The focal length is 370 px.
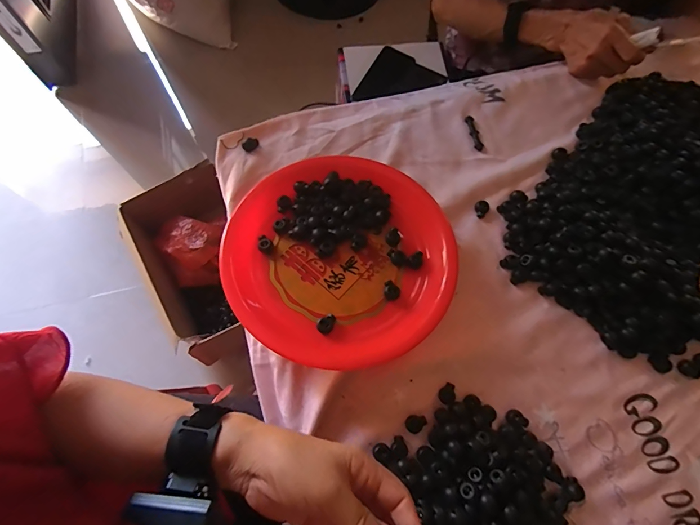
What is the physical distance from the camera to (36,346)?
27.7 cm

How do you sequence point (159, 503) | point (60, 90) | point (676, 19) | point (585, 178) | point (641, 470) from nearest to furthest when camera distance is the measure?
point (159, 503) < point (641, 470) < point (585, 178) < point (676, 19) < point (60, 90)

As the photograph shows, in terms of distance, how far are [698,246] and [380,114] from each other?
438 millimetres

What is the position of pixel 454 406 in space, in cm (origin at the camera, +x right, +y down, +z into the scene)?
(11.2, 15.5, 39.8)

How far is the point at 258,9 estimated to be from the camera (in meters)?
1.164

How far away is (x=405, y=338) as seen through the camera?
381mm

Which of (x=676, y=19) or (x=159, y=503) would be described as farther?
(x=676, y=19)

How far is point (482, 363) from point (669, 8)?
2.265 feet

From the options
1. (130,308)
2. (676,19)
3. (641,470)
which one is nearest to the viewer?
(641,470)

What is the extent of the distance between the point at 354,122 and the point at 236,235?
234 millimetres

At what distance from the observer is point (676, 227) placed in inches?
18.45

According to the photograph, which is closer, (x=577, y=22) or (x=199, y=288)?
(x=577, y=22)

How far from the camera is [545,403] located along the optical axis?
0.415m

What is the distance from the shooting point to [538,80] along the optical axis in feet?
1.829

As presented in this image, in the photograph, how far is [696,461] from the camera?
1.320ft

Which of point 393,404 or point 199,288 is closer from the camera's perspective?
point 393,404

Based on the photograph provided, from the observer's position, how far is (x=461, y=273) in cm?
45.7

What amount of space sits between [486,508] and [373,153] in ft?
1.389

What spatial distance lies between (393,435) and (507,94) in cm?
49.3

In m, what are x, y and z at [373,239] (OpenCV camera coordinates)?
(0.028, -0.028, 0.439)

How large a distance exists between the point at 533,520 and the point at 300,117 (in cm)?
53.2

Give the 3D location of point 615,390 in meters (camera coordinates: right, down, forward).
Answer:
(0.298, 0.144, 0.420)

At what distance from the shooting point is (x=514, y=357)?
0.425 meters
